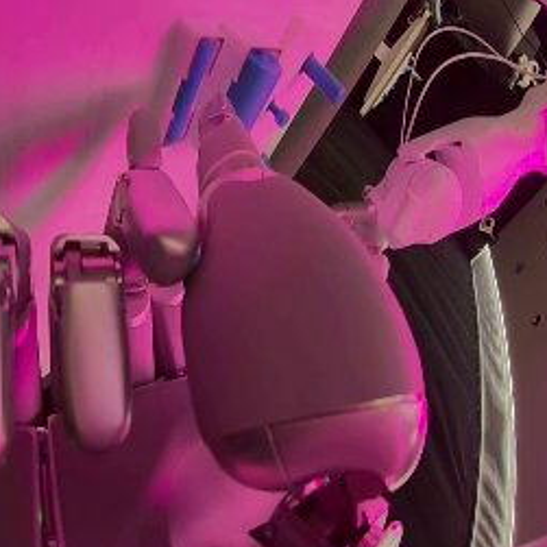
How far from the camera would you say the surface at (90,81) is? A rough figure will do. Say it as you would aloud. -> three inches
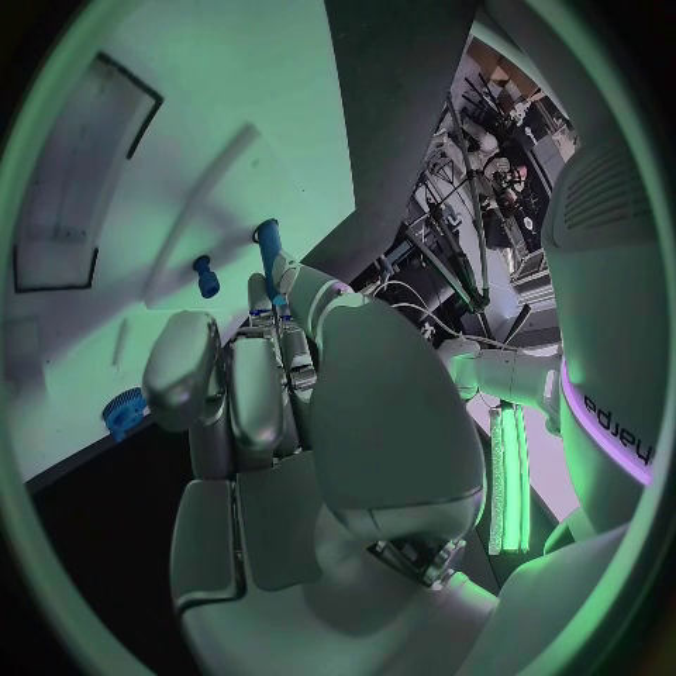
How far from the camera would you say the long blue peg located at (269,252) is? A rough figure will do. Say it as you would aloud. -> five inches
